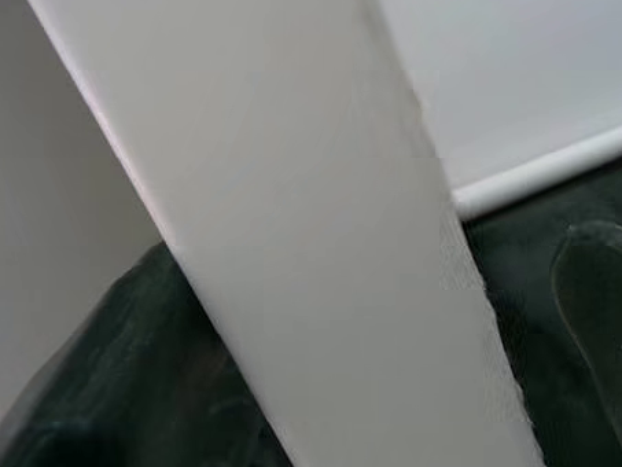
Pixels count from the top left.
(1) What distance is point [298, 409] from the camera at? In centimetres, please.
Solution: About 7.3 centimeters
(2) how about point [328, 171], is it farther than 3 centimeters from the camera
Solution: Yep
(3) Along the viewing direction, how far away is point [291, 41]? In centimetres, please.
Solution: About 6.1 centimeters
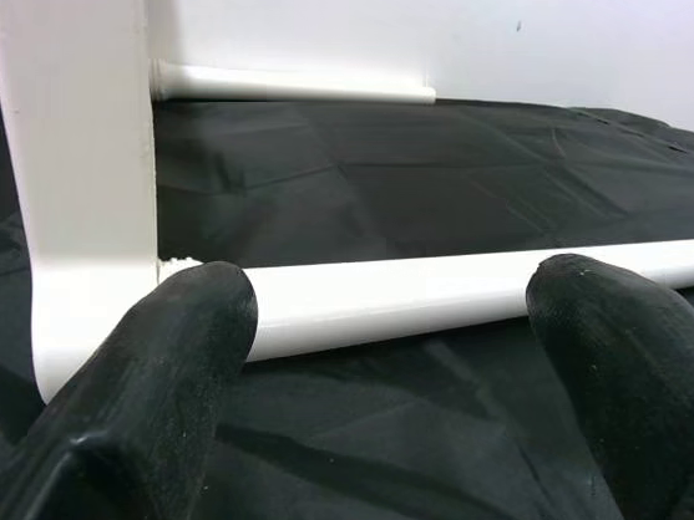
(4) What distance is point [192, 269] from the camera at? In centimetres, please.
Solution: About 9.3 centimeters
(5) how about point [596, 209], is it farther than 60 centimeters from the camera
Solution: Nope
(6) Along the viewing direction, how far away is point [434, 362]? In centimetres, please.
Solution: About 20.8 centimeters
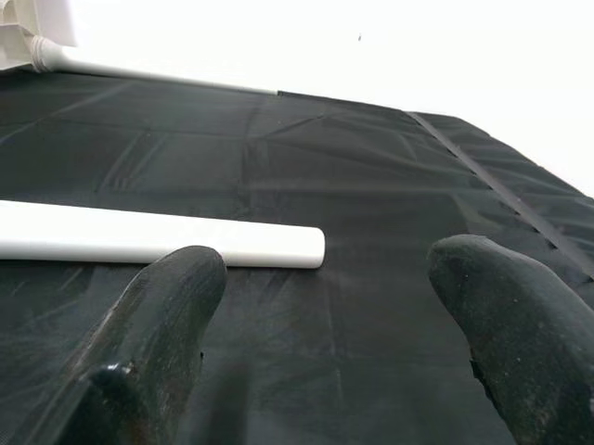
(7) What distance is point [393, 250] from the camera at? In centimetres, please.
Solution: About 24.9 centimeters
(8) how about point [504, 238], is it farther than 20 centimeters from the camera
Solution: Yep
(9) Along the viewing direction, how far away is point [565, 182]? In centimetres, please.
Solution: About 43.7 centimeters
